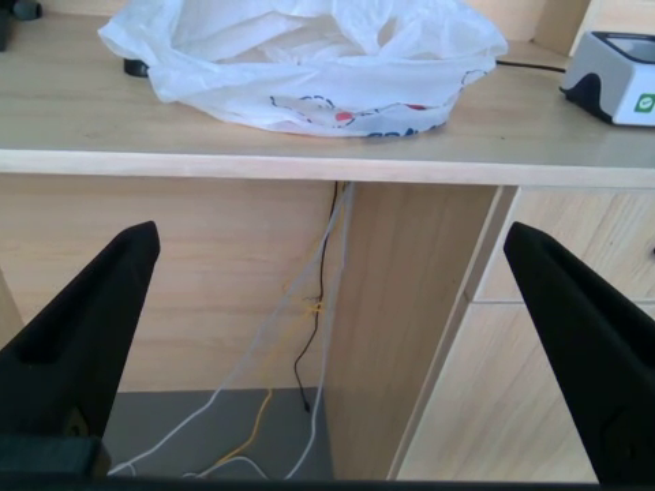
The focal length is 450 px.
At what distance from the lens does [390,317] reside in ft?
2.220

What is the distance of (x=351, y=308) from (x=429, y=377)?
0.358 metres

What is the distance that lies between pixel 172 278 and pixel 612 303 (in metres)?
0.991

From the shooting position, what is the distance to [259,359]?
1188 mm

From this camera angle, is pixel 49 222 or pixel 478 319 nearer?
pixel 478 319

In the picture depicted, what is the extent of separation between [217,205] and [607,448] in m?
0.860

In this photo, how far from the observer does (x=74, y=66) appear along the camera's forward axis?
0.477 m

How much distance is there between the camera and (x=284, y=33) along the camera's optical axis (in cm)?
50.5

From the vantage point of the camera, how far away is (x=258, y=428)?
3.760 ft

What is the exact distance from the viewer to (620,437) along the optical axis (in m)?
0.085

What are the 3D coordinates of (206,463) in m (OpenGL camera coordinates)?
(-0.303, -0.545, -1.078)

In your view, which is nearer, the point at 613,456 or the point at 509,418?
the point at 613,456

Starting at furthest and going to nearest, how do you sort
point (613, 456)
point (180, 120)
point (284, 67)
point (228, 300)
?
1. point (228, 300)
2. point (180, 120)
3. point (284, 67)
4. point (613, 456)

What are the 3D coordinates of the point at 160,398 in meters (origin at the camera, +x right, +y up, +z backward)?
(-0.455, -0.418, -1.170)

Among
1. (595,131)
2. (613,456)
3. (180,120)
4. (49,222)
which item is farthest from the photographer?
(49,222)

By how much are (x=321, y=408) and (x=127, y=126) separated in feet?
3.276

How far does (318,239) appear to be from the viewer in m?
0.966

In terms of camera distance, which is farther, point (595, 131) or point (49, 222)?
point (49, 222)

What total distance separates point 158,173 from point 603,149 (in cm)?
39.0

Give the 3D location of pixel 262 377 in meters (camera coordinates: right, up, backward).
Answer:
(-0.184, -0.372, -1.233)

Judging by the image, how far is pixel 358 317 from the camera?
0.854m

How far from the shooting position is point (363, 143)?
1.240ft

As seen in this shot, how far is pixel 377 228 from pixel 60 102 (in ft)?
1.590
